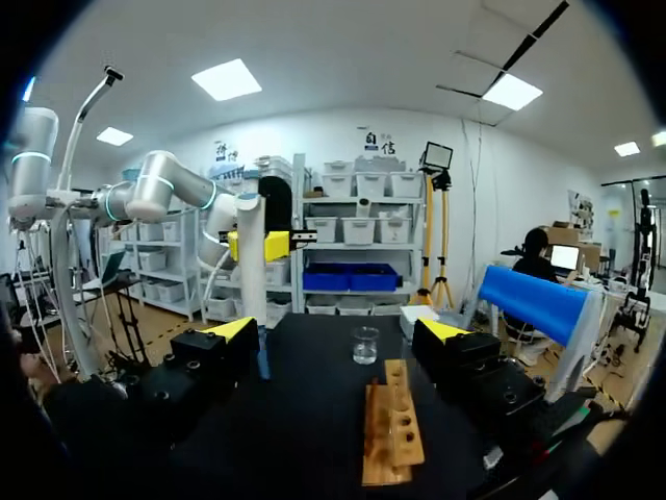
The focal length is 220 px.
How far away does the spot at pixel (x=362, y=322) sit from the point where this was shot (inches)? The depth is 29.6 in.
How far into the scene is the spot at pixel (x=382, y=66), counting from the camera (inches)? The spot at pixel (x=382, y=66) sits about 60.3 in away.
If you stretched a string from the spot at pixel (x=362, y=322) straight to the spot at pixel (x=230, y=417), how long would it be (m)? roughly 0.561 m
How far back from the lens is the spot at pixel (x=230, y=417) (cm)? Around 27.2 cm.
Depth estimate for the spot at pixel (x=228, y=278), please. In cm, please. It's roughly 214.0 cm from the lens.
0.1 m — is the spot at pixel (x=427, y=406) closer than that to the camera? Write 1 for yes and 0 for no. 0
